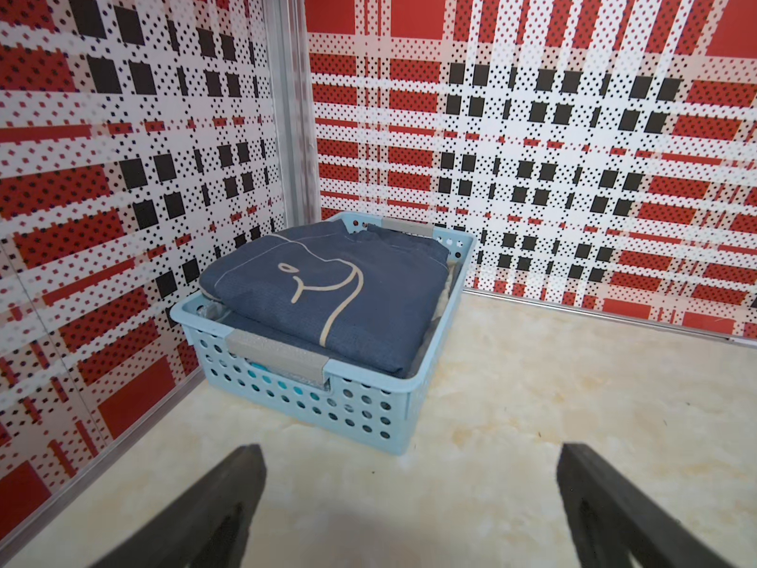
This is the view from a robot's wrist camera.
In the photo, the light-blue basket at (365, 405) is found to the left of the gripper.
The axial distance from the jaws to the light-blue basket is 105 millimetres.
